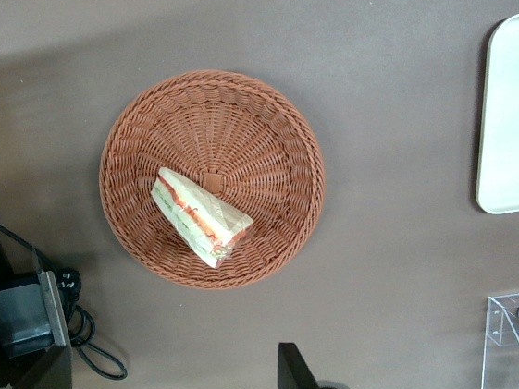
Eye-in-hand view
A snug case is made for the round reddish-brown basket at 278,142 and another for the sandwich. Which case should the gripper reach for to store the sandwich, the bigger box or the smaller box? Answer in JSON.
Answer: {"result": "the smaller box"}
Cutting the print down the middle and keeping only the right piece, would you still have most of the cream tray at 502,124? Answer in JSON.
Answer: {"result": "yes"}
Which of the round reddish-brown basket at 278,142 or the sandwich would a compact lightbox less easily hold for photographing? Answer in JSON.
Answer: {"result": "the round reddish-brown basket"}
